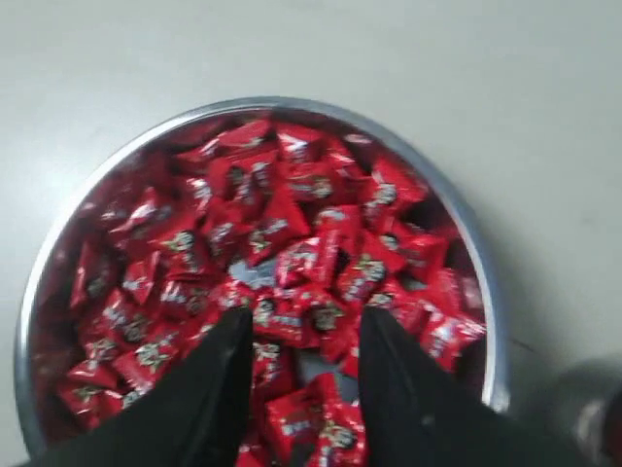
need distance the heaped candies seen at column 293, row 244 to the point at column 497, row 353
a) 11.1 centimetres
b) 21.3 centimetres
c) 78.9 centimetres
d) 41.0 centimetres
a
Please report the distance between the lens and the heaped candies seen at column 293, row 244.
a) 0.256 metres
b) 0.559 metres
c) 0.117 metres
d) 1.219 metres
a
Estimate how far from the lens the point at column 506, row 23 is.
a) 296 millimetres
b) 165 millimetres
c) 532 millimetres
a
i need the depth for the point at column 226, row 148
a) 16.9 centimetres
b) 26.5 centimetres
b
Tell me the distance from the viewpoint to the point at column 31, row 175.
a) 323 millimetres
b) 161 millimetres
a
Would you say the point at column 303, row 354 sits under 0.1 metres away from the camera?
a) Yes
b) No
b
